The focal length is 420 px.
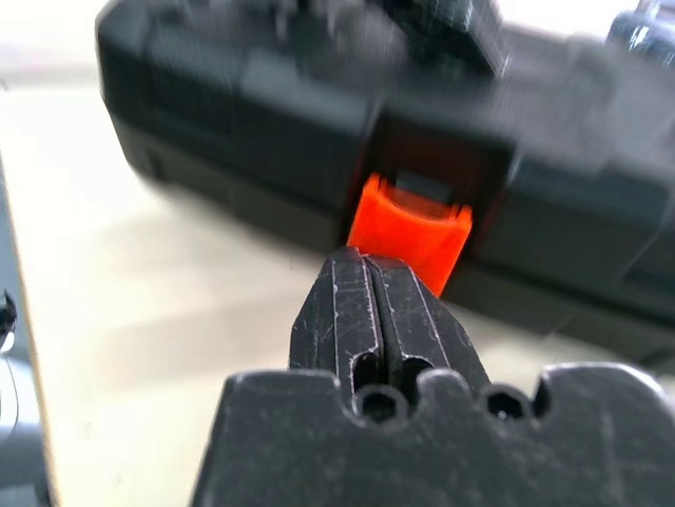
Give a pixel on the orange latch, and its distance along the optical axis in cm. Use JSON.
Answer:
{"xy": [410, 231], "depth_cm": 10.3}

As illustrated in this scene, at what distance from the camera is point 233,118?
11.5cm

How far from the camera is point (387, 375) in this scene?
0.063 metres

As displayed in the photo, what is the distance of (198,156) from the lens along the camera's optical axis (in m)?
0.129

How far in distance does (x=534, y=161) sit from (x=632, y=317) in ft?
0.183

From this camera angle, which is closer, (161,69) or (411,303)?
(411,303)

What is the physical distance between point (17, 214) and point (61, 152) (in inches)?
1.48

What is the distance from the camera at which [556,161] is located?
3.82 inches

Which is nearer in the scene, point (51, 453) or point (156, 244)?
point (51, 453)

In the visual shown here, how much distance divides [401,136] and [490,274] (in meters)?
0.046

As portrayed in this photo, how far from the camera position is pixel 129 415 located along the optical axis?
0.104 meters

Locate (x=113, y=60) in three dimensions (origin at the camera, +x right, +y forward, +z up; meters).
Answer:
(-0.063, 0.118, 0.055)

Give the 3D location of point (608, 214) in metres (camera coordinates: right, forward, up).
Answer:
(0.063, 0.095, 0.009)

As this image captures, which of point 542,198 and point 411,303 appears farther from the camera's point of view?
point 542,198

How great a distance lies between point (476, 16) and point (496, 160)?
4.7 cm

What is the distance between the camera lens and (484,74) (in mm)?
124

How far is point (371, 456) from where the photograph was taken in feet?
0.139

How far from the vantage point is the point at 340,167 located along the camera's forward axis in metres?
0.109
